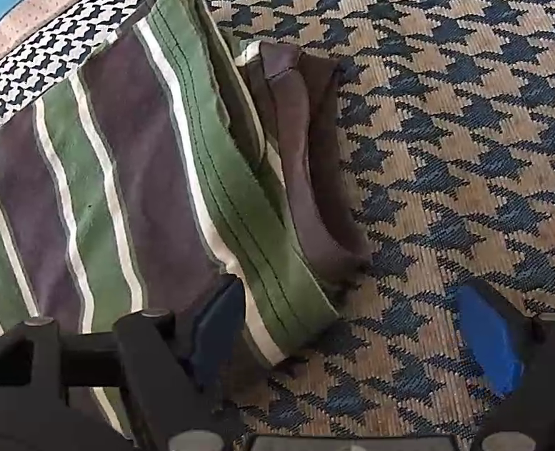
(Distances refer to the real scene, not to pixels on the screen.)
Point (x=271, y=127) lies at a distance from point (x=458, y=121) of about 2.9in.
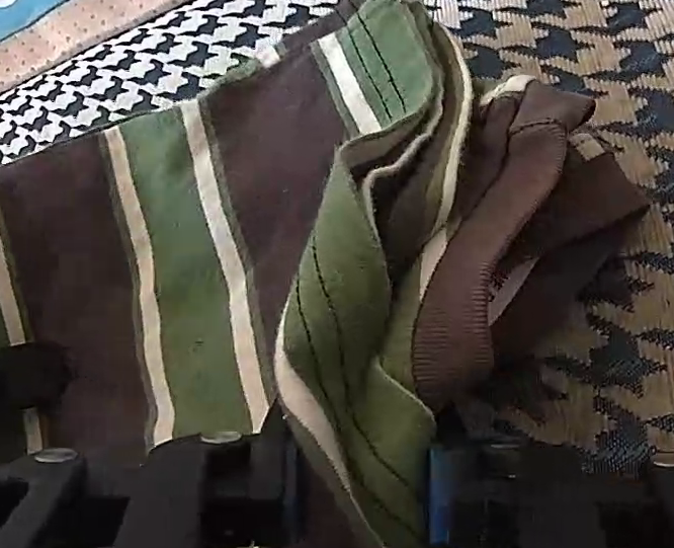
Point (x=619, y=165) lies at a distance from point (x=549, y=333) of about 2.0in.
